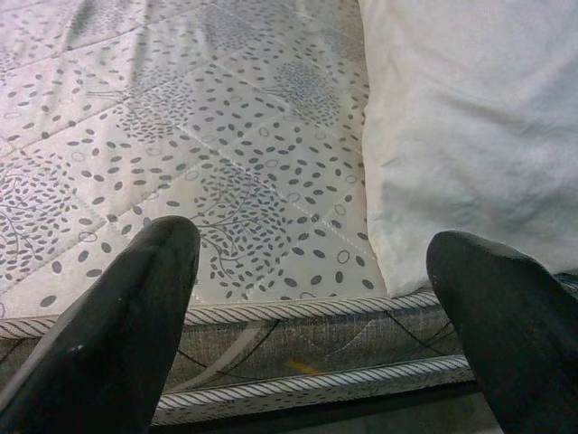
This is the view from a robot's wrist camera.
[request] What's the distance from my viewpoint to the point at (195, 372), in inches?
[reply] 9.2 inches
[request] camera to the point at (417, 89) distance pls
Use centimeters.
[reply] 24.8 centimeters
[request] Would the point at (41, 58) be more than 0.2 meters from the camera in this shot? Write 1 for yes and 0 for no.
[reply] 1
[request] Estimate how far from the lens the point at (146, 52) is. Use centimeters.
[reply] 38.5 centimeters
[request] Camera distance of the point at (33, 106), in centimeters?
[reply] 31.2 centimeters
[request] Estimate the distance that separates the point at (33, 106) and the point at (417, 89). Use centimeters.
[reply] 31.3 centimeters
